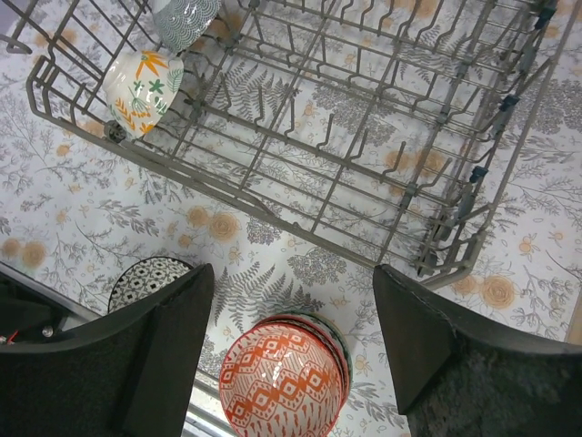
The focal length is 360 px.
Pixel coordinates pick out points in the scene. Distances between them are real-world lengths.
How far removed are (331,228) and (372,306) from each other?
111mm

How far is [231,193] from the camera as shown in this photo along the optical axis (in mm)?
493

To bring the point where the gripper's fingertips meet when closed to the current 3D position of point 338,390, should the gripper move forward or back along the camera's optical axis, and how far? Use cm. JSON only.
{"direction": "forward", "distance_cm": 17.2}

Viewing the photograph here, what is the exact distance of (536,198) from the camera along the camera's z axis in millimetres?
446

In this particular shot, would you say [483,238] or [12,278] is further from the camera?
[12,278]

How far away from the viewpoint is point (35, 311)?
0.460m

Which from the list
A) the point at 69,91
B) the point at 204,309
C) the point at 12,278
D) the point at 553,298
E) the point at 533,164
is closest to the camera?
the point at 204,309

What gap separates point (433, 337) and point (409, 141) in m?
0.434

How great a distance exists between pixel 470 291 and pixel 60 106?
26.00 inches

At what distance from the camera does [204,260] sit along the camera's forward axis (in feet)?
1.592

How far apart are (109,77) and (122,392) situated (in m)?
0.458

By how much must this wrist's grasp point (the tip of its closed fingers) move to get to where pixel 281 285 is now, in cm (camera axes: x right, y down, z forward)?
(-1.6, 6.3, 31.7)

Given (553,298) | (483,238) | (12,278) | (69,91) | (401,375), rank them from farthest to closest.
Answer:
1. (69,91)
2. (12,278)
3. (553,298)
4. (483,238)
5. (401,375)

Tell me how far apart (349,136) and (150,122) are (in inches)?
10.12

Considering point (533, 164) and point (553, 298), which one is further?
point (533, 164)

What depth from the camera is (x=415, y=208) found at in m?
0.461

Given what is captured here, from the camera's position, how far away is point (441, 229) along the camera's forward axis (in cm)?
42.3

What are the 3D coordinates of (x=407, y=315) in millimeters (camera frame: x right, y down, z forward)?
(33, 27, 102)

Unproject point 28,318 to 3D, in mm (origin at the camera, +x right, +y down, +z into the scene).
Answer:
(-344, 123, 455)

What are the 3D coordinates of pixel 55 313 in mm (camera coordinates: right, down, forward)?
(-333, 126, 490)

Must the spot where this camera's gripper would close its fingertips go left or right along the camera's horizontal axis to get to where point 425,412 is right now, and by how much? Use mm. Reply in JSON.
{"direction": "right", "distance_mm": 35}

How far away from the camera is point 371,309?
0.447m

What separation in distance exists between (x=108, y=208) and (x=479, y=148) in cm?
52.4

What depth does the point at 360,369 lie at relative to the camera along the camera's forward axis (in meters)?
0.436

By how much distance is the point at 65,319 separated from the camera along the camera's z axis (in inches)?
19.50

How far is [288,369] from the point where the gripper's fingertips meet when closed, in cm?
24.1

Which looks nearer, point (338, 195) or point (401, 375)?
point (401, 375)
